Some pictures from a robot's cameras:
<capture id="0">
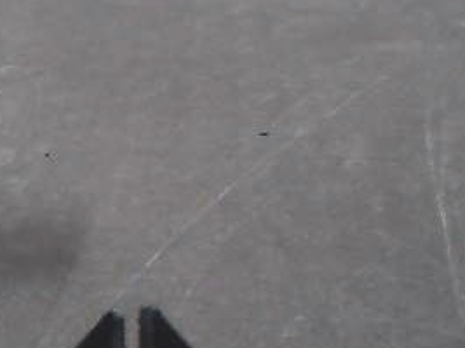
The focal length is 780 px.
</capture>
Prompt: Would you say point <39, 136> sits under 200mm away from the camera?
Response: No

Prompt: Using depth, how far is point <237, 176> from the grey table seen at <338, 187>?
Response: 53mm

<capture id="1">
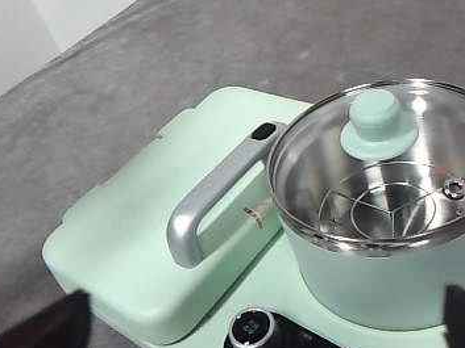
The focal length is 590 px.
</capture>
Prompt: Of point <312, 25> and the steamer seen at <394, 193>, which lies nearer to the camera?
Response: The steamer seen at <394, 193>

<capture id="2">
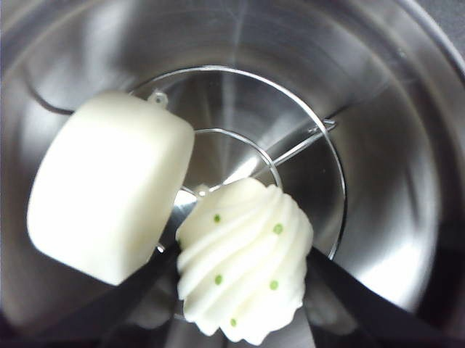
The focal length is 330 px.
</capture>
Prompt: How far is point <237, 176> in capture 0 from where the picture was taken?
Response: 430mm

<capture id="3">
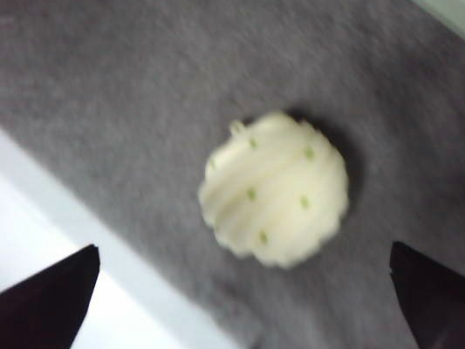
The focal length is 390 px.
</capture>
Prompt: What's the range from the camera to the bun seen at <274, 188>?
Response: 144mm

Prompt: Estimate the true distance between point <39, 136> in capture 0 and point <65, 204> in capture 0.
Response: 77mm

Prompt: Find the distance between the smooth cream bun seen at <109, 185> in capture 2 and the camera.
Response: 92mm

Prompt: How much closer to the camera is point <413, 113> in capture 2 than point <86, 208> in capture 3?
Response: 77mm

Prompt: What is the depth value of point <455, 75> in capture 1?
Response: 658mm

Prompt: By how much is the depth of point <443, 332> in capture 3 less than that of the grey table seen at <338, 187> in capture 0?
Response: 333mm

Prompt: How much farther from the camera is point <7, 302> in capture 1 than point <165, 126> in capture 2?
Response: 509mm

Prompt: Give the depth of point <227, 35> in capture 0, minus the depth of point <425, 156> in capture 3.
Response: 452mm

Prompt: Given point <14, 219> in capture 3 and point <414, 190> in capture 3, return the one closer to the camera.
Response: Point <414, 190> in capture 3

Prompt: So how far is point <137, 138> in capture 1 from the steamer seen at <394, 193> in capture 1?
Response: 437mm

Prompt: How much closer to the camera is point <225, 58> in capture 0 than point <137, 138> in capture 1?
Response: 189mm

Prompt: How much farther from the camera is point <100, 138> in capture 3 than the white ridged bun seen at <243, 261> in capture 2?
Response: 75mm

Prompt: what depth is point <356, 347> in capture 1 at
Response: 391mm

